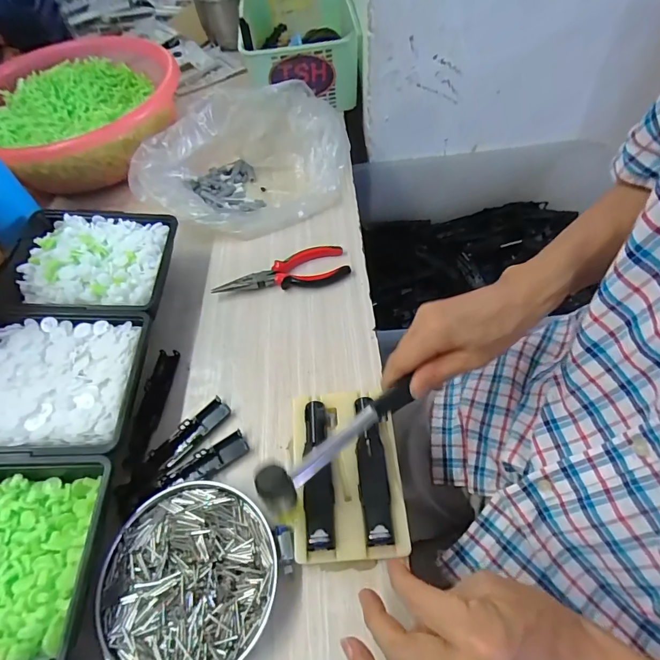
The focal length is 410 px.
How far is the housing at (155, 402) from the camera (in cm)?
40.6
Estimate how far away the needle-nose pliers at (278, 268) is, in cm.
49.0
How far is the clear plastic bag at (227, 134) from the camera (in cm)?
54.8
